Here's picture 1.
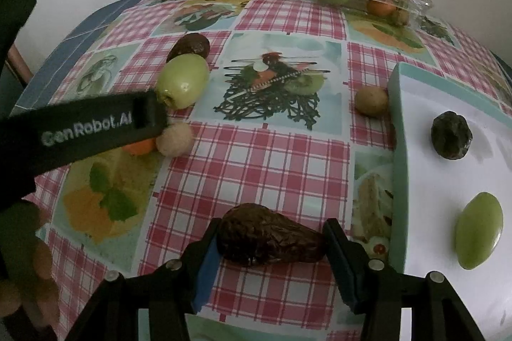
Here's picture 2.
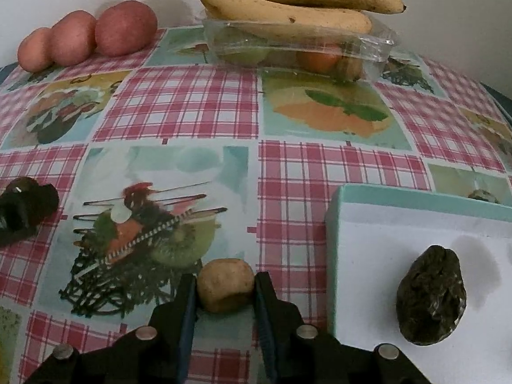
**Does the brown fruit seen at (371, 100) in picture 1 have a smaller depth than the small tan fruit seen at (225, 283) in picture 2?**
no

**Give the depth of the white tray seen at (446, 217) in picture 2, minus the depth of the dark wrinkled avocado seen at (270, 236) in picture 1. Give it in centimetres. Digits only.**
2.6

